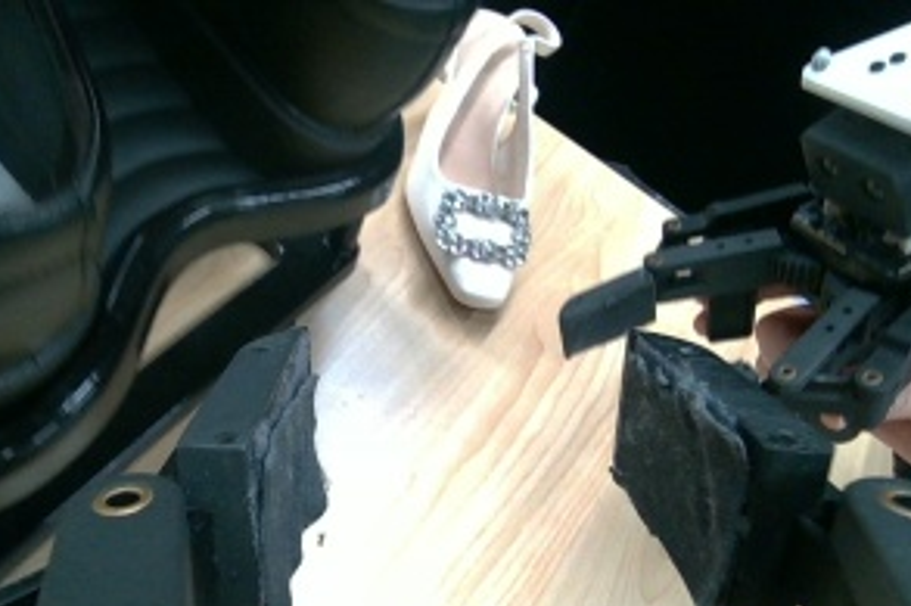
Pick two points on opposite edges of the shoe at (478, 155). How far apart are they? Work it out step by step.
True size: about 7.2 cm
Edges: (418, 147), (528, 163)
Size in the image = sqrt((528 - 418)^2 + (163 - 147)^2) = 111 px
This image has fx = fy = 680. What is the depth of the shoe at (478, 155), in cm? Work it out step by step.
Distance = focal length * true size / size in the image = 680 * 7.2 / 111 = 44.1 cm
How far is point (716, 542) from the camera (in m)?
0.080
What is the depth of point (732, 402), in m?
0.081
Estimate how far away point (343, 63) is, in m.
0.233
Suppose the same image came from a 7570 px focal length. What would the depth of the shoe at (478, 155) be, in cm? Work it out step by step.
Distance = focal length * true size / size in the image = 7570 * 7.2 / 111 = 491.0 cm
